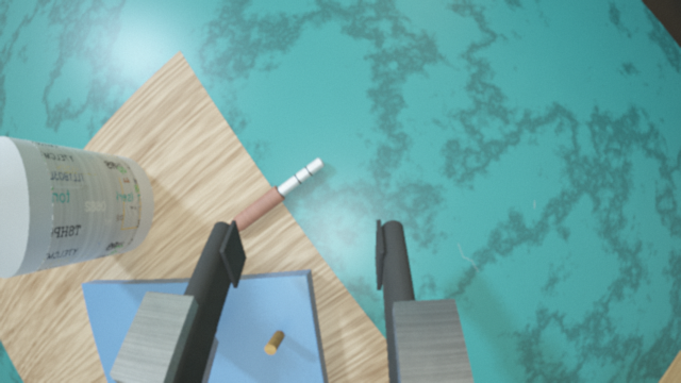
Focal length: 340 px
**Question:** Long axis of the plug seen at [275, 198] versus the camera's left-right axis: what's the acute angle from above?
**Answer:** 36°

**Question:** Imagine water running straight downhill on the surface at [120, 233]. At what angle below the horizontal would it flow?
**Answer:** 90°

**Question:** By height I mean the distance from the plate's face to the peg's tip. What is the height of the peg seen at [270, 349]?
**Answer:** 2 centimeters

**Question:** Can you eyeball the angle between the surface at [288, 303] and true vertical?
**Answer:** 90°

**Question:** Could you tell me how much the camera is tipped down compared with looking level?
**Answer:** 86°

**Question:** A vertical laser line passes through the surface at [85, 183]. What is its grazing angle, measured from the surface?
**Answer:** 0°

